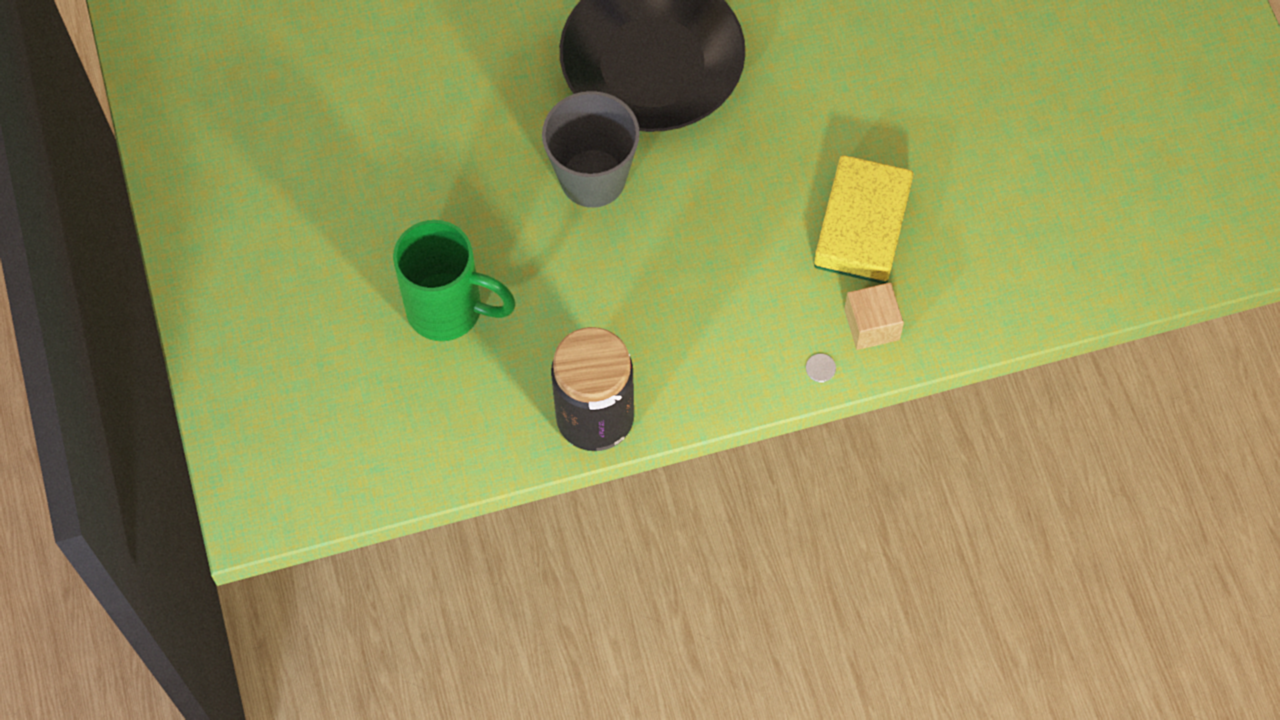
distance camera the jar at 593,389
1.83 m
Find the depth of the mug at 438,266.
1.98 m
Work out how far the mug at 438,266 is from the coin at 820,368.
0.34 m
Can you estimate how far the sponge at 863,219 is from the jar at 593,389?
0.31 m
Tell me how far it is between pixel 150,177 and pixel 659,475.
0.81 m
please estimate depth for the sponge at 863,219
1.99 m
Which one is closer to the lens, the coin at 820,368 or pixel 334,586, in this image?
the coin at 820,368
distance from camera to pixel 703,109?
2.04 m
